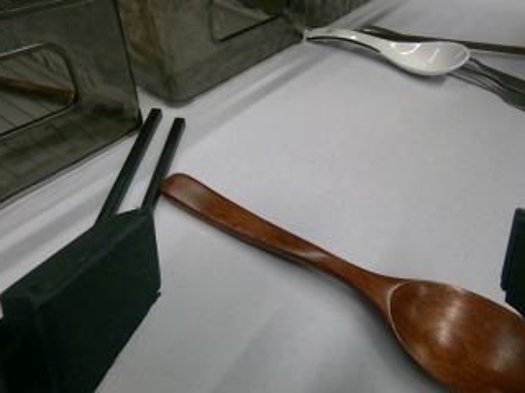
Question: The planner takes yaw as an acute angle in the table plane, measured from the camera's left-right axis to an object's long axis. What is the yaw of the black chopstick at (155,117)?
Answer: 84 deg

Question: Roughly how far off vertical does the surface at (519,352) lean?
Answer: 77 deg

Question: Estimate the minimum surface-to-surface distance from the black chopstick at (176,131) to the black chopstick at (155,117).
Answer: 9 mm

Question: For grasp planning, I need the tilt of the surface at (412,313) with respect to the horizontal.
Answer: 14 deg

